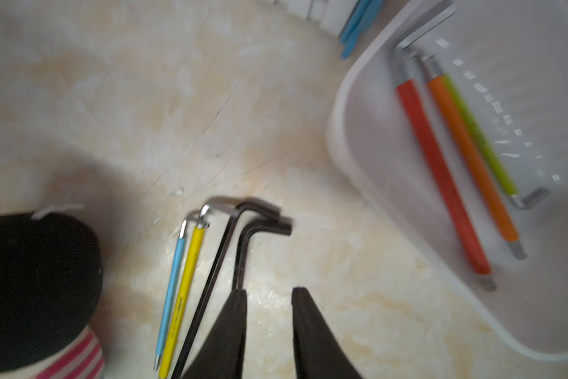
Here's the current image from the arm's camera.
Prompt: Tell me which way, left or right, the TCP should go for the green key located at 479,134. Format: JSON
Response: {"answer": "right"}

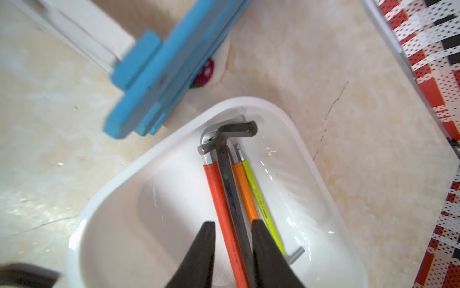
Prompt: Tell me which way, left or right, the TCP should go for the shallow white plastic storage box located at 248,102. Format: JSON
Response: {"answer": "right"}

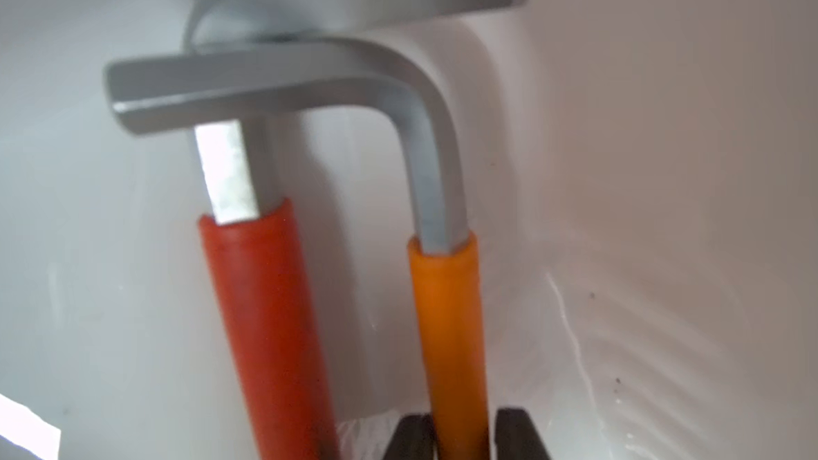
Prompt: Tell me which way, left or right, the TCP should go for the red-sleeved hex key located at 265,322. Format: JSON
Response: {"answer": "left"}

